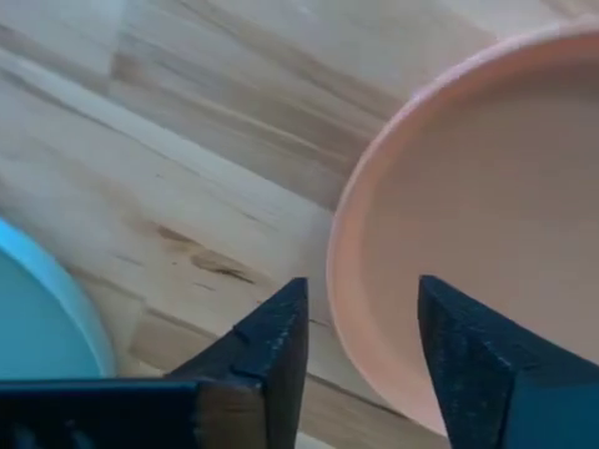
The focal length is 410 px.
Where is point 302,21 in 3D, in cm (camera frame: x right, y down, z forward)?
(0.1, -7.4, 14.9)

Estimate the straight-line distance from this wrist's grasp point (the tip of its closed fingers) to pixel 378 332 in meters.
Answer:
0.095

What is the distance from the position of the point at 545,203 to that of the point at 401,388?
10.7 centimetres

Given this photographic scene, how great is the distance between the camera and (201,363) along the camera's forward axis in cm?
6.2

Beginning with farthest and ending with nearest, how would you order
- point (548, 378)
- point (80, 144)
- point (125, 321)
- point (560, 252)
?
point (125, 321) → point (80, 144) → point (560, 252) → point (548, 378)

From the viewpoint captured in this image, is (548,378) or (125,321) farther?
(125,321)

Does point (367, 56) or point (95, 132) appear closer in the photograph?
point (367, 56)

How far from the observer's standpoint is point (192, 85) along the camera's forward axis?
166 mm

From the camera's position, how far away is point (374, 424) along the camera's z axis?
0.727 ft

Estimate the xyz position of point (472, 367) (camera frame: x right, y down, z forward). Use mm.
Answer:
(32, 26, 72)

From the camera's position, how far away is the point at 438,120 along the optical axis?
152 millimetres

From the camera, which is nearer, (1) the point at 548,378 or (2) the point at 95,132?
(1) the point at 548,378

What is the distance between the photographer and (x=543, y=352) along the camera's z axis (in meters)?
0.063

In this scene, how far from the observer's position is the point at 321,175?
0.170m

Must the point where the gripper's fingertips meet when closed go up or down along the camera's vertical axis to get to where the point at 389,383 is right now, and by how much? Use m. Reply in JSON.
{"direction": "down", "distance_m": 0.058}

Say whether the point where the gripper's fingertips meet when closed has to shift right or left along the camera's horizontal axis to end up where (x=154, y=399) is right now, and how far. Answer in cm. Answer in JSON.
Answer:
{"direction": "left", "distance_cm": 3.1}

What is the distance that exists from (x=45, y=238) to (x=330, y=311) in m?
0.147

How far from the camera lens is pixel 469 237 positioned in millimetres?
169

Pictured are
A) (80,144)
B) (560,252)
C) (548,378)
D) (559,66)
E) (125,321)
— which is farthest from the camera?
(125,321)

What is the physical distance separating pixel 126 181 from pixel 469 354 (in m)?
0.165

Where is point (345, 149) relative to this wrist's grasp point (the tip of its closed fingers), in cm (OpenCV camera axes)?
(0.1, -4.9, 5.6)

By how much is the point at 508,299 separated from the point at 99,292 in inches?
8.00

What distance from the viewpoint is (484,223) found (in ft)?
0.542

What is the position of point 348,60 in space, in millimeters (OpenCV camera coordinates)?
(19, -61, 151)

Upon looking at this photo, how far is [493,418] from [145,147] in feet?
0.542

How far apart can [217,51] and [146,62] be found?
3.0cm

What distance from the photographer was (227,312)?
20.8cm
